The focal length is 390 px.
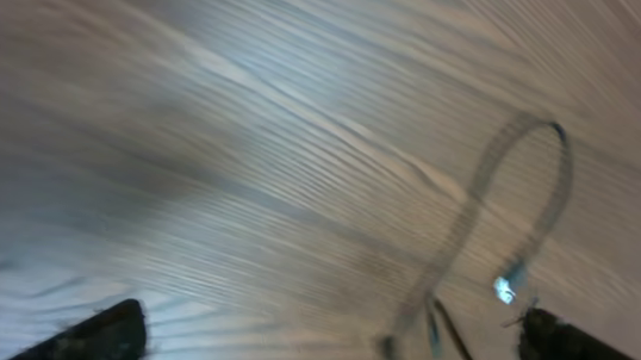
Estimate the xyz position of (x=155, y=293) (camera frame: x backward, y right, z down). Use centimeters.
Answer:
(-26.6, -11.2, 7.7)

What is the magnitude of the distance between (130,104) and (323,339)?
231mm

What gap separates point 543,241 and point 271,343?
11.39 inches

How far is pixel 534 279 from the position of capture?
39.8cm

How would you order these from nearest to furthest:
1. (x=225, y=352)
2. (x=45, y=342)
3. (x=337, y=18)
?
(x=45, y=342) → (x=337, y=18) → (x=225, y=352)

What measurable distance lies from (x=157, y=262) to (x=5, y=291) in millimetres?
84

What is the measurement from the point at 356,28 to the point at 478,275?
256mm

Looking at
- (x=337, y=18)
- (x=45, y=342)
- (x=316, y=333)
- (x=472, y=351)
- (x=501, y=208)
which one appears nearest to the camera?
(x=45, y=342)

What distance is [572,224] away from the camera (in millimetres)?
395

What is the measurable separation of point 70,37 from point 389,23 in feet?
0.637

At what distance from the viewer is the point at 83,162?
232mm

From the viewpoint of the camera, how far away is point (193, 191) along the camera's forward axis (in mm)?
257

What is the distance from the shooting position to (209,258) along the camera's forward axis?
0.272 meters

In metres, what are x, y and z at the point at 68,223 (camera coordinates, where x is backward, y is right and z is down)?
(-0.237, -0.151, 0.026)

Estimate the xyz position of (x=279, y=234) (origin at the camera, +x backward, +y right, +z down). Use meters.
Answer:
(-0.285, -0.030, 0.040)

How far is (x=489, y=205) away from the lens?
0.348 m

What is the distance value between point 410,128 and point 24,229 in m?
0.261

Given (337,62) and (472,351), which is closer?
(337,62)

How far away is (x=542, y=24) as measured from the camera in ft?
1.037

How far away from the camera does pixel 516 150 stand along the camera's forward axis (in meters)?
0.342

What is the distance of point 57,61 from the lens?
21.5 cm

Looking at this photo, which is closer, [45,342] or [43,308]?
[45,342]
